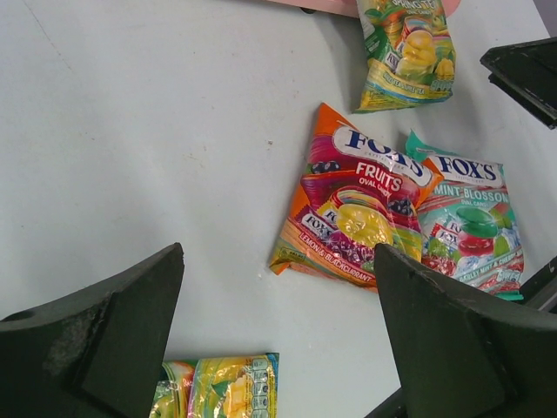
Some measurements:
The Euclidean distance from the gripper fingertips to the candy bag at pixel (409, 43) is 274 millimetres.
